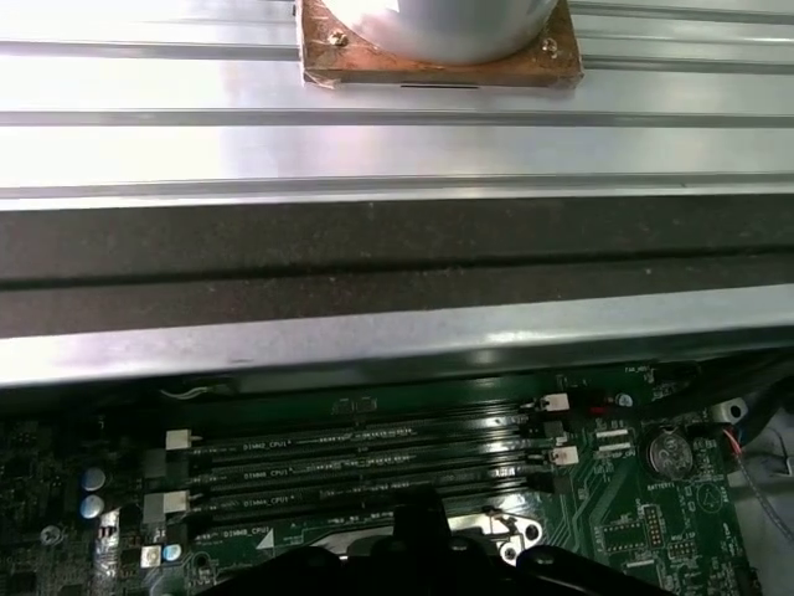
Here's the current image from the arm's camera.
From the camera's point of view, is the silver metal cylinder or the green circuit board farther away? The silver metal cylinder.
